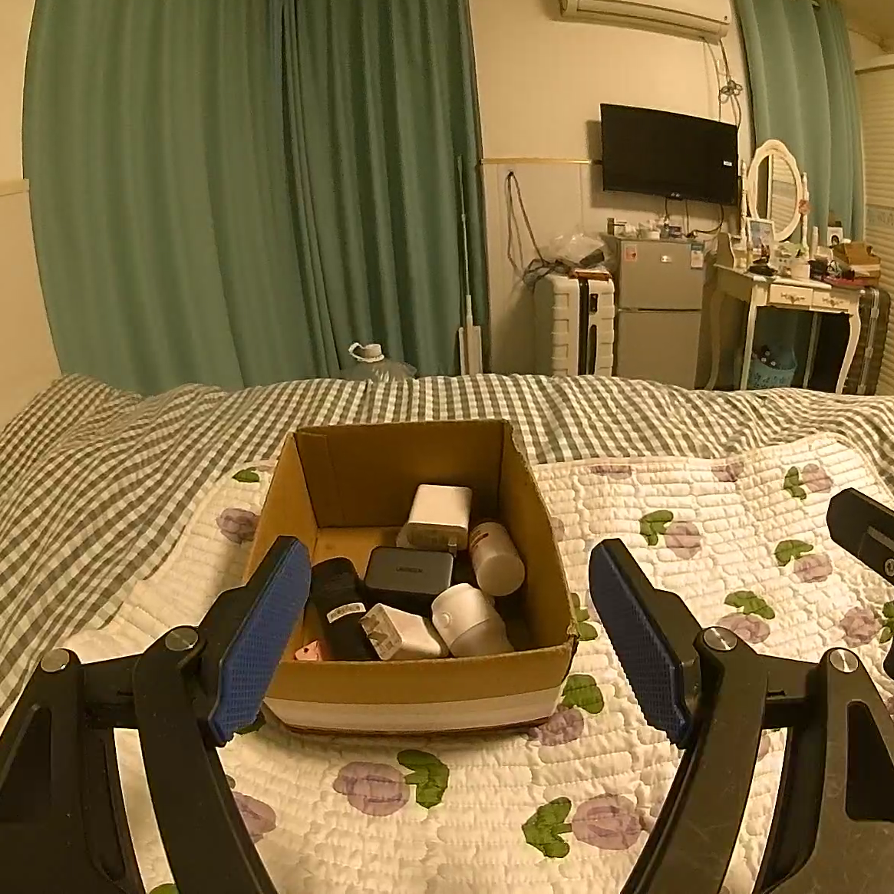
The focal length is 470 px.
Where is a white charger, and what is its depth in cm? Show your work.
Pixel: (437, 514)
Endpoints: (408, 514), (470, 521)
Size in pixels = √((470 − 408)² + (521 − 514)²) = 62 px
True size ≈ 4.9 cm
Distance = focal length × true size / size in pixels = 470 × 4.9 / 62 = 37.1 cm
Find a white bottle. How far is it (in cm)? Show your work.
Pixel: (498, 555)
Endpoints: (473, 569), (517, 549)
Size in pixels = √((517 − 473)² + (569 − 549)²) = 48 px
True size ≈ 3.5 cm
Distance = focal length × true size / size in pixels = 470 × 3.5 / 48 = 34.3 cm
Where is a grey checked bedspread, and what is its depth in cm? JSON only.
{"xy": [80, 450], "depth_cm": 45.0}
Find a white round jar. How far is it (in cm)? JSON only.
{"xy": [469, 618], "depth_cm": 29.3}
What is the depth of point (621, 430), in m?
0.52
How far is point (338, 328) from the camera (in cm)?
232.4
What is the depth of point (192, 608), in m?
0.30
